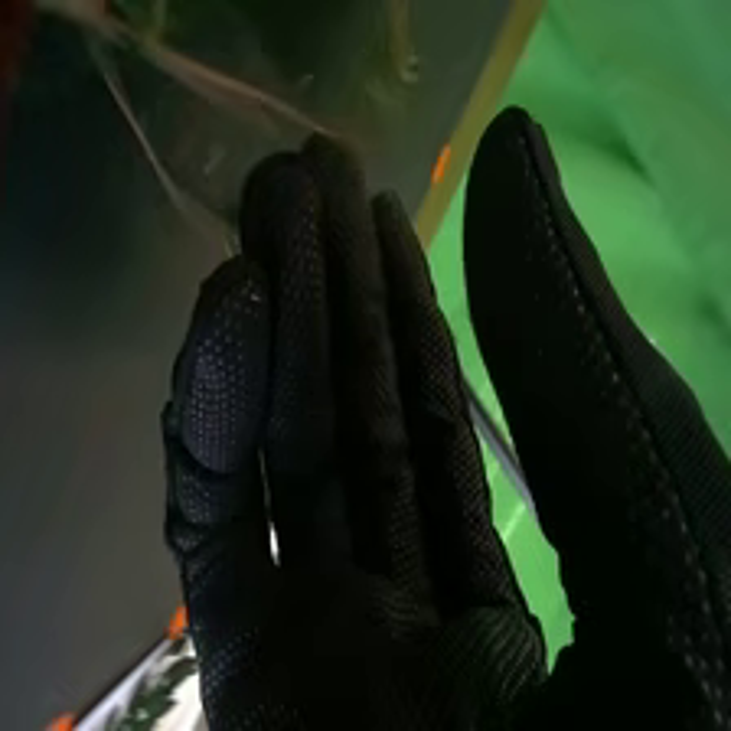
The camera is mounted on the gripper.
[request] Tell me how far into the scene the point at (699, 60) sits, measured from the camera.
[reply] About 101.5 cm.
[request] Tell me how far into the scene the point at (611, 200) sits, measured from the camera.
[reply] About 109.2 cm.
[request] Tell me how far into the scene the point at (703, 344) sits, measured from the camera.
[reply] About 105.1 cm.
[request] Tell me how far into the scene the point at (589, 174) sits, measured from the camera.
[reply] About 110.8 cm.
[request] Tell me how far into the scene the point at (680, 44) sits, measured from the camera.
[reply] About 102.5 cm.
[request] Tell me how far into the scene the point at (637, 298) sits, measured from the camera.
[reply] About 109.2 cm.
